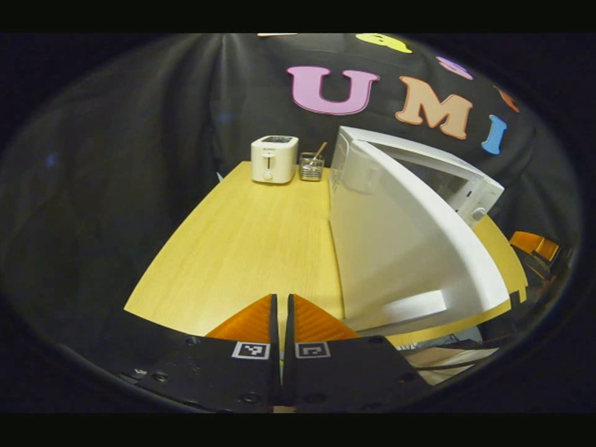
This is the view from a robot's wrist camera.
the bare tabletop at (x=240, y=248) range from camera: 36.8 cm
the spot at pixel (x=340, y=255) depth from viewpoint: 34.4 cm
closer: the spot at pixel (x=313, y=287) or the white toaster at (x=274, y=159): The spot at pixel (x=313, y=287)
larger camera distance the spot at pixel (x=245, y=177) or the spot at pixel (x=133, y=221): The spot at pixel (x=245, y=177)
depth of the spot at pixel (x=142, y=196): 40.7 cm
